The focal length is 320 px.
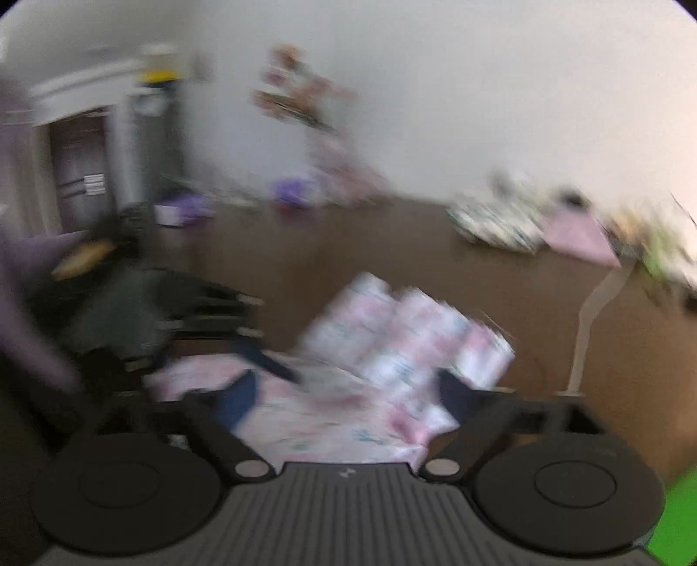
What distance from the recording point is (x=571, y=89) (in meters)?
0.514

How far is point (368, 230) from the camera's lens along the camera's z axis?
0.700 meters

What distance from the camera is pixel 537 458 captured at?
0.053 metres

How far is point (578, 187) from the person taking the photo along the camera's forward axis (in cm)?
60.9

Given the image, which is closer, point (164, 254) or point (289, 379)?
point (289, 379)

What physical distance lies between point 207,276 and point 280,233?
24.4 cm

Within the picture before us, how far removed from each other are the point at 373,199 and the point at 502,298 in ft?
2.080

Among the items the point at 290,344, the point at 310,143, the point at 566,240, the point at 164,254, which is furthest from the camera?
the point at 310,143

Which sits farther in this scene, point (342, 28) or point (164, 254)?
point (342, 28)

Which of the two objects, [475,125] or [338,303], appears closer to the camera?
[338,303]

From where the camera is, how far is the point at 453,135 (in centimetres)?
82.2

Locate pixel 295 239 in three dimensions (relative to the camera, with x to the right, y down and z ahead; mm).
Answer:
(-117, -118, 675)

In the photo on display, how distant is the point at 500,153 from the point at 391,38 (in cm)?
52.8

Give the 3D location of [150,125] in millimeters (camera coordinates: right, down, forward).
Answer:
(-1964, -1669, 2430)

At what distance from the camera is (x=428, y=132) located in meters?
0.879

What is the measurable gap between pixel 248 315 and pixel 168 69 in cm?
335.7

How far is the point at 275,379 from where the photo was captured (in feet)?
0.883

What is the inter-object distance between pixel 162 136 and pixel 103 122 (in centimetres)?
88.4

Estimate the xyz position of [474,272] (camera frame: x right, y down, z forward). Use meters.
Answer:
(0.196, -0.035, 0.486)

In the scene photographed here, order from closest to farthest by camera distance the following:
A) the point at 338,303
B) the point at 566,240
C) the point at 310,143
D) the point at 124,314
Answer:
the point at 124,314, the point at 338,303, the point at 566,240, the point at 310,143

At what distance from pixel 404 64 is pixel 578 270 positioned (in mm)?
798

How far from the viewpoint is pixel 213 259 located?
604 millimetres

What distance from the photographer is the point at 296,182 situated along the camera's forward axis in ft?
3.165
